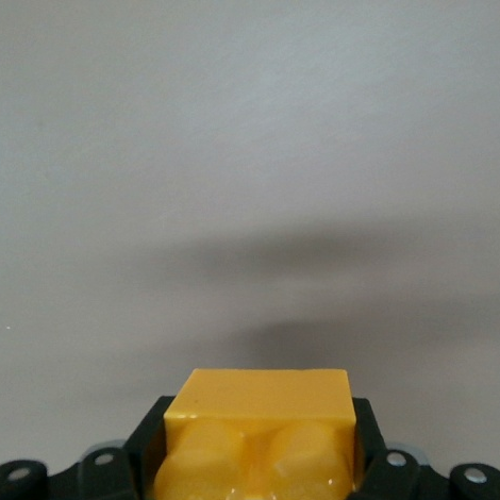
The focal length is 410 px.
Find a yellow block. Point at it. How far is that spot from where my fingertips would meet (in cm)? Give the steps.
Where the fingertips would meet: at (263, 415), depth ≈ 16.4 cm
Yellow block: at (254, 435), depth ≈ 13.0 cm
Forward = object depth - fingertip depth = 13.0 - 16.4 = -3.4 cm
Right of the fingertips ≈ -0.1 cm
Down from the fingertips ≈ -0.7 cm
Distance = sqrt(forward^2 + right^2 + down^2) = sqrt((-3.4)^2 + (-0.1)^2 + (-0.7)^2) = 3.5 cm
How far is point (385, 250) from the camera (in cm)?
26.9
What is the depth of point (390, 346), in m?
0.28
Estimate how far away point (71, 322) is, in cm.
29.0
